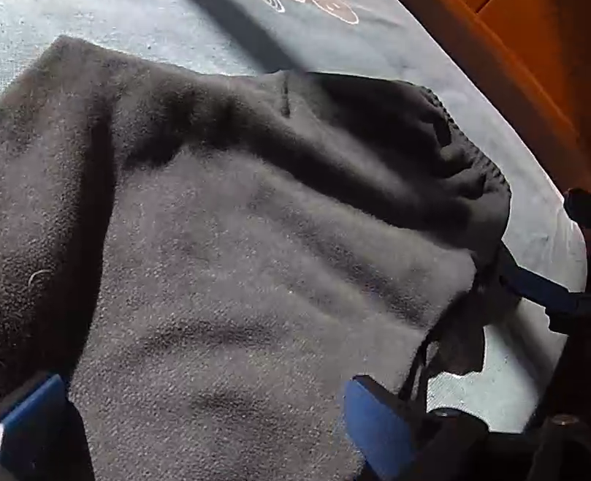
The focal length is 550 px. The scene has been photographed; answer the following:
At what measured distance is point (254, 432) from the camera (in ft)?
0.498

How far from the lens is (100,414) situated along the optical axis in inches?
5.18

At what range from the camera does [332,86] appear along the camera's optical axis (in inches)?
11.93

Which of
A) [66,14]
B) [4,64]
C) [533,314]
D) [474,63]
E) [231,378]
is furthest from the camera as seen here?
[474,63]

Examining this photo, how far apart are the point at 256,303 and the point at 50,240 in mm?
75

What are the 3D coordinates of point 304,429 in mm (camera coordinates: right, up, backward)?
(4, -59, -162)

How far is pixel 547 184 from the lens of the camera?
60.3cm

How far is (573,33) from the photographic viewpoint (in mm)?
576

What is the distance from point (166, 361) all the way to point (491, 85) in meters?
0.610

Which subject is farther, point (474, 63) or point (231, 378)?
point (474, 63)

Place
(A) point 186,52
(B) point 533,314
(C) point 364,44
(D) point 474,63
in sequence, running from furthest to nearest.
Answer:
(D) point 474,63
(C) point 364,44
(B) point 533,314
(A) point 186,52

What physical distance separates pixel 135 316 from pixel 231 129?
0.110 m

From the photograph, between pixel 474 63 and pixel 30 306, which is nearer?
pixel 30 306

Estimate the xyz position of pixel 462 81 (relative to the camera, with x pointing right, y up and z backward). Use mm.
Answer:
(206, 190, -618)

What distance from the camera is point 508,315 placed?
34.5 centimetres

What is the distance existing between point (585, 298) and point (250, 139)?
230 mm

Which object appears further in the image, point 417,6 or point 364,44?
point 417,6

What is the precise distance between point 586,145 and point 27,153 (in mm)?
639

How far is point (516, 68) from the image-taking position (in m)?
0.614

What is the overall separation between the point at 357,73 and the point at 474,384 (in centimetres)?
25.7

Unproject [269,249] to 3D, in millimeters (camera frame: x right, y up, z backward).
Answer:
(-10, -4, -216)

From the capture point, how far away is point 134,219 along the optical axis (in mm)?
173

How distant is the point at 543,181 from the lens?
59.9 centimetres
